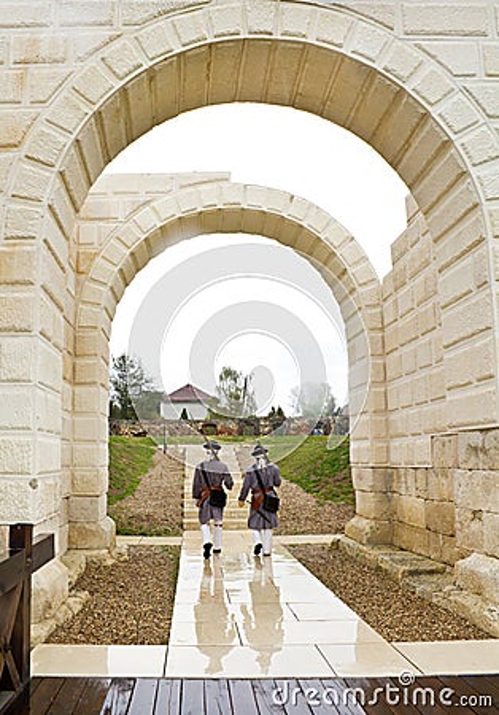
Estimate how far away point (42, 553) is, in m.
3.645
